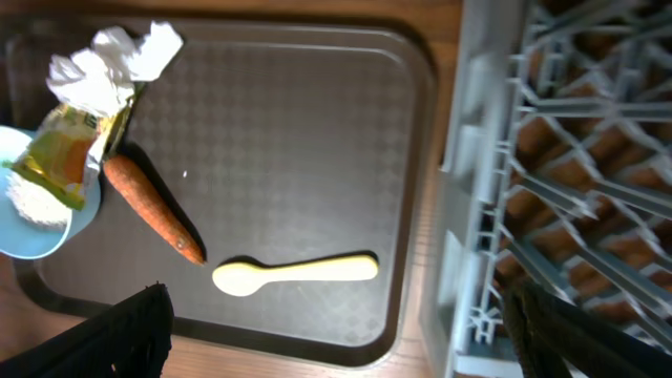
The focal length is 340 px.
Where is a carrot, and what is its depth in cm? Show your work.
Pixel: (127, 177)
Endpoints: (110, 158), (201, 264)
Size in the image = sqrt((201 - 110)^2 + (264 - 158)^2) = 140 px
True size: about 12.3 cm
Distance = focal length * true size / size in the image = 340 * 12.3 / 140 = 29.9 cm
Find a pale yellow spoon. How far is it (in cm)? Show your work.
Pixel: (238, 277)
Endpoints: (213, 280), (377, 270)
Size in the image = sqrt((377 - 213)^2 + (280 - 270)^2) = 164 px
True size: about 15.8 cm
Distance = focal length * true size / size in the image = 340 * 15.8 / 164 = 32.8 cm
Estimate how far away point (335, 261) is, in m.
0.307
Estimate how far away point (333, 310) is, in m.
0.322
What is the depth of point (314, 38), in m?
0.269
